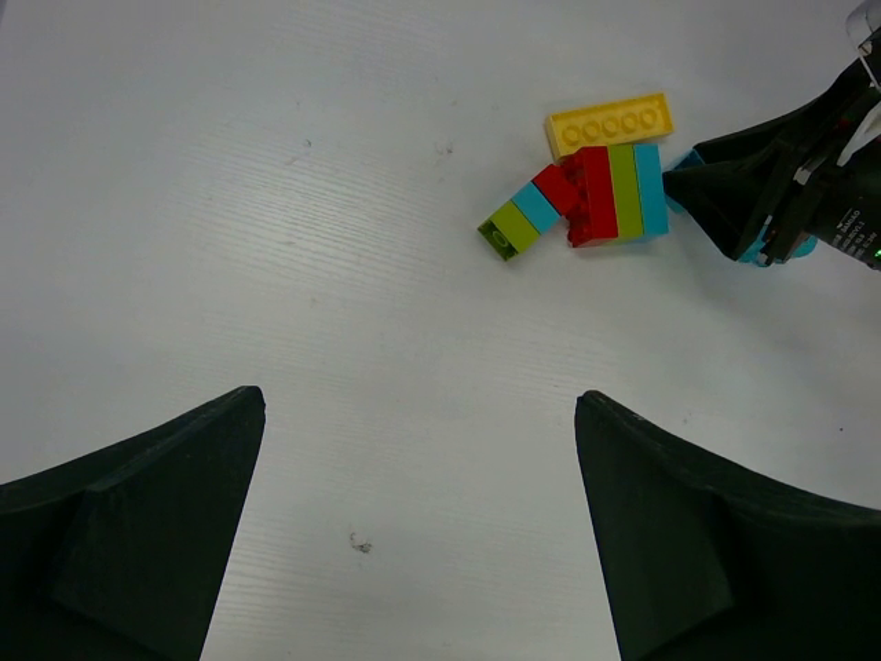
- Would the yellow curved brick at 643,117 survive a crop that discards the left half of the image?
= yes
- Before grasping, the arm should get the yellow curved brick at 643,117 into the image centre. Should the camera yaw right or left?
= right
